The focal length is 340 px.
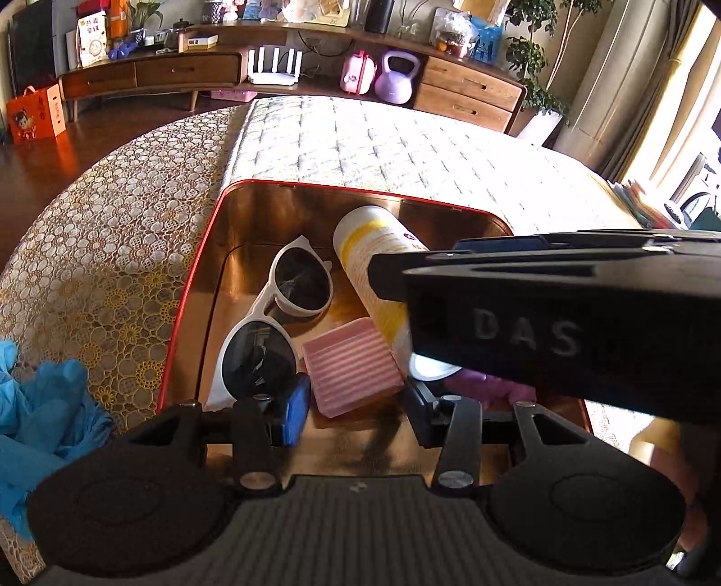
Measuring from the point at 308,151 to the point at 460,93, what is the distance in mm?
1383

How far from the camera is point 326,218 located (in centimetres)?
20.4

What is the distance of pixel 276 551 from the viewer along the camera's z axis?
0.042 m

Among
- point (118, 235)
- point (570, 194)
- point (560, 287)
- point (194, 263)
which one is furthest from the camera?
point (570, 194)

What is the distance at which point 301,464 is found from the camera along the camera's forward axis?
146 millimetres

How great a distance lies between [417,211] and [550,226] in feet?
0.788

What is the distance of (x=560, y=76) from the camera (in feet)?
4.154

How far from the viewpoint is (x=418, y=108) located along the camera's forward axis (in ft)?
4.582

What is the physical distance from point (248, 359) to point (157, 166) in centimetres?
27.1

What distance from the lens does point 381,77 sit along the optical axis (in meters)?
1.316

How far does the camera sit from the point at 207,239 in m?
0.148

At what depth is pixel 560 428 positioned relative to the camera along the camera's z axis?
7.3cm

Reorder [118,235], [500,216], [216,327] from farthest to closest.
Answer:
[500,216] → [118,235] → [216,327]

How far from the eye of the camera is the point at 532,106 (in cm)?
130.2

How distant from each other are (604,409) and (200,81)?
1.781 m

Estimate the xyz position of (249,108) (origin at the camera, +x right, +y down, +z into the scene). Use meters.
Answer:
(-0.140, -0.251, 0.376)

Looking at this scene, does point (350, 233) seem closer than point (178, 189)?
Yes

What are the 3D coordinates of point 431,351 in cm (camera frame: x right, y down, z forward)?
(1.6, 1.1, 7.3)

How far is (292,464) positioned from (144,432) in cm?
8.9

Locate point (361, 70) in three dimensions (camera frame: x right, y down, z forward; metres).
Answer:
(0.021, -1.033, 1.267)

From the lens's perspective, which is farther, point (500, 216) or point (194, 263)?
point (500, 216)

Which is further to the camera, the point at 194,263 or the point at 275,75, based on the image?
the point at 275,75

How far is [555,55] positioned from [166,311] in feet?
6.499
